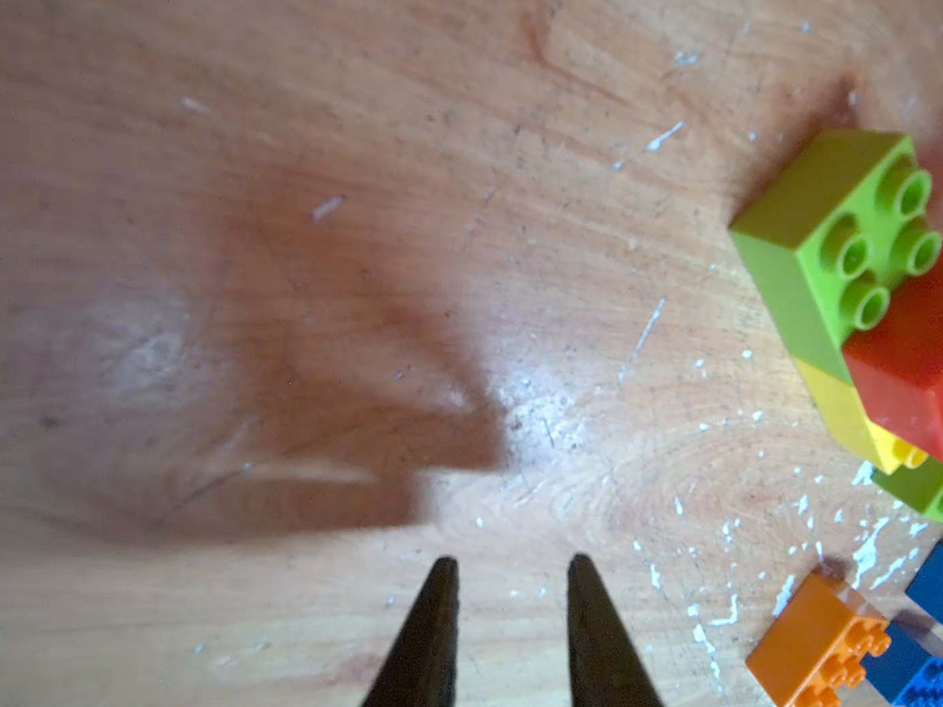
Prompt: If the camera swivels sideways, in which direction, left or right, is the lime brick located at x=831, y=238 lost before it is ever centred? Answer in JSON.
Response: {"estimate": "left"}

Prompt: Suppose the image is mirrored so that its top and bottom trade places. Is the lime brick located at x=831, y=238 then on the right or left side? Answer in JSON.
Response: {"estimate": "right"}

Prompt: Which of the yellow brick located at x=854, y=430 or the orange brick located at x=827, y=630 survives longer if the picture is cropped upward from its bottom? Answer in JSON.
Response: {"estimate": "the yellow brick"}

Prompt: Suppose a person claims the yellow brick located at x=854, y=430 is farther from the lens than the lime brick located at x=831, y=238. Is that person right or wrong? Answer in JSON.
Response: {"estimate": "right"}

